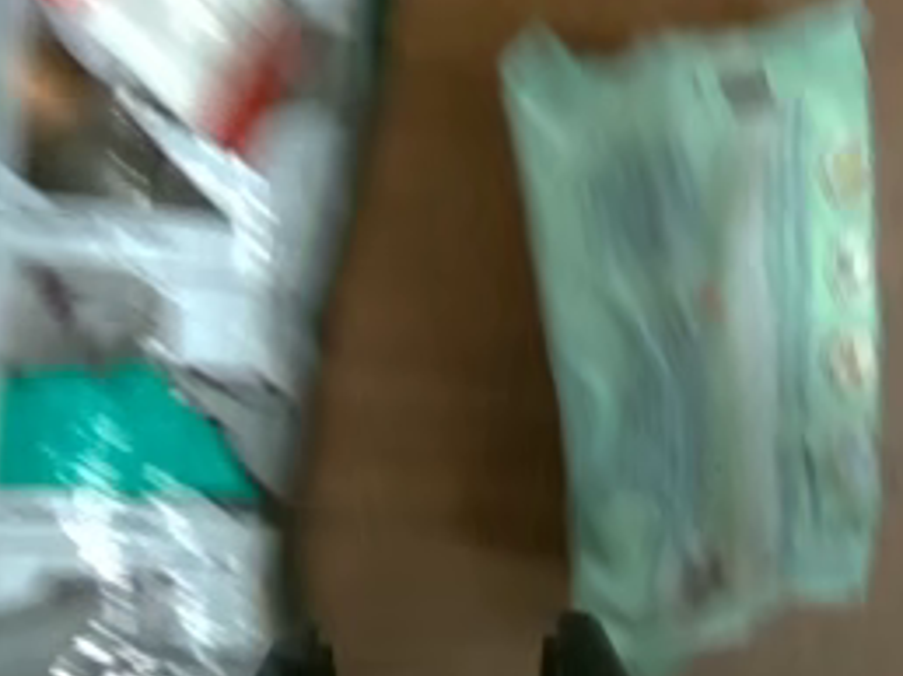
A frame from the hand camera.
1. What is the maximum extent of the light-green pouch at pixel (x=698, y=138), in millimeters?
Estimated 118 millimeters.
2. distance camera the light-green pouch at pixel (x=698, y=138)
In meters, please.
The depth is 0.20 meters.
